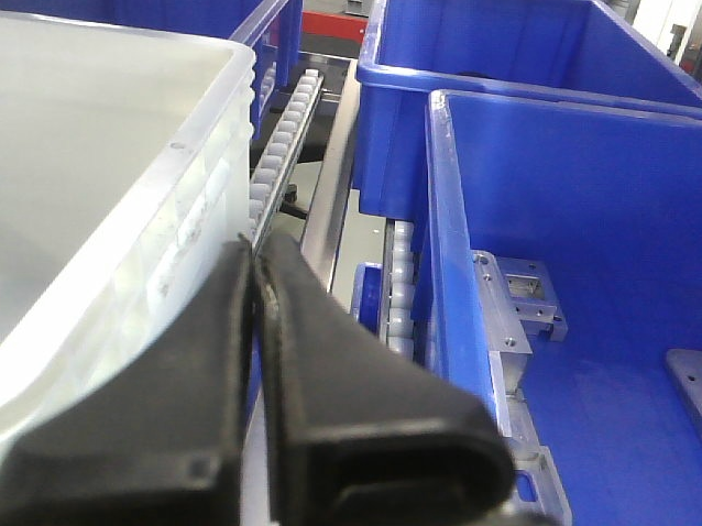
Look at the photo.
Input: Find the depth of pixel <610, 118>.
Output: It's about 47.3 centimetres away.
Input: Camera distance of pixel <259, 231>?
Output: Roughly 58.7 centimetres from the viewpoint.
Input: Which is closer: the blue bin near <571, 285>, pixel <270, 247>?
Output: pixel <270, 247>
